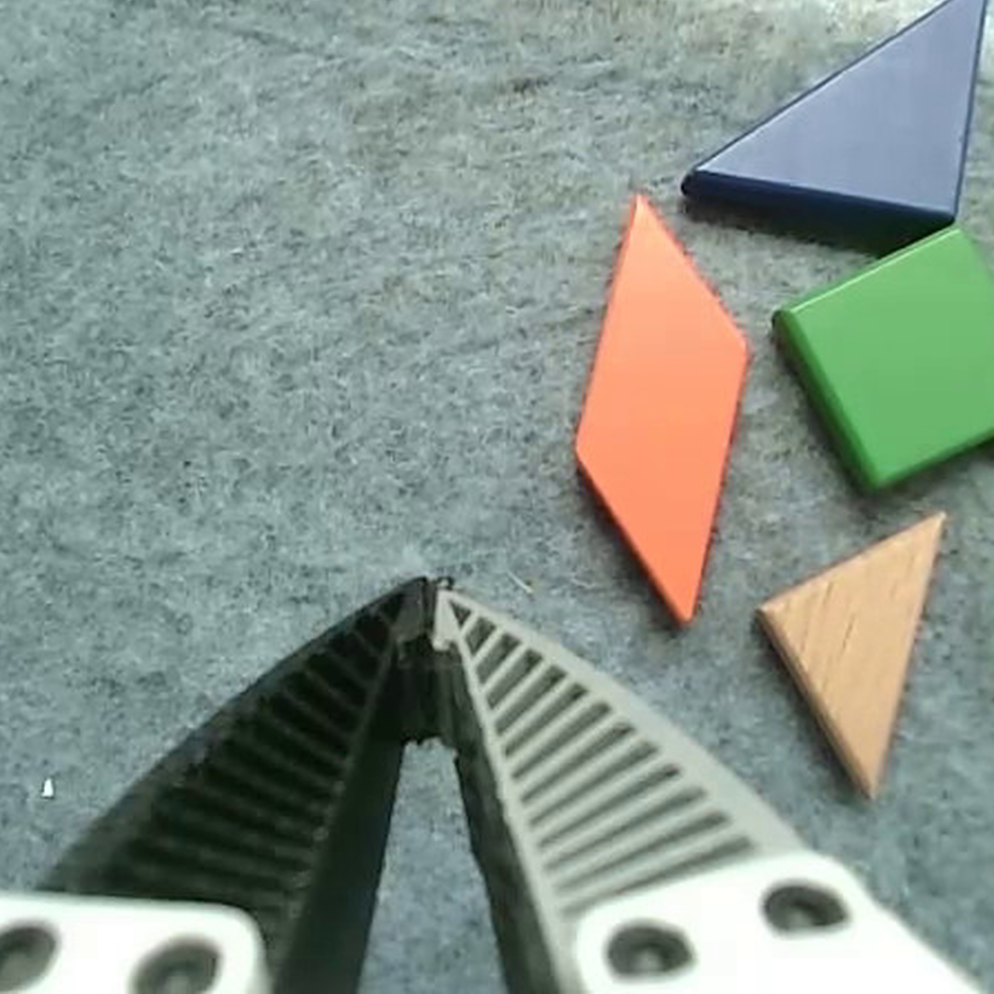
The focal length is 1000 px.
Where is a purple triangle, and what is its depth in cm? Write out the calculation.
Location: (864, 127)
Opposite edges: (830, 77), (933, 232)
Apparent size = √((933 - 830)² + (232 - 77)²) = 186 px
Real size ≈ 3.3 cm
Depth = focal length × real size / apparent size = 1000 × 3.3 / 186 = 17.7 cm
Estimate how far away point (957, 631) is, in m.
0.17
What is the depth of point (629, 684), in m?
0.17
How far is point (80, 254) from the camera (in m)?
0.19
